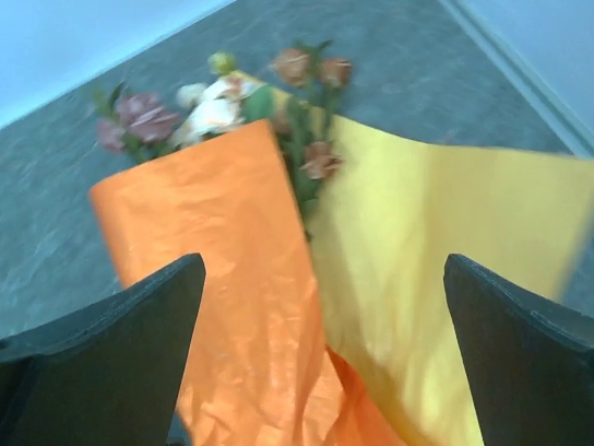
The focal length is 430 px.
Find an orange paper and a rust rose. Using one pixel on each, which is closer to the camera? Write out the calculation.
Orange paper: pixel (268, 397), depth ~ 36.7 cm
Rust rose: pixel (321, 164), depth ~ 44.1 cm
Compare the depths: 36.7 < 44.1
Closer: orange paper
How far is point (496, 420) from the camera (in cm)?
10.5
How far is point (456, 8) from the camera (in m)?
0.54
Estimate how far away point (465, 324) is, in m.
0.13
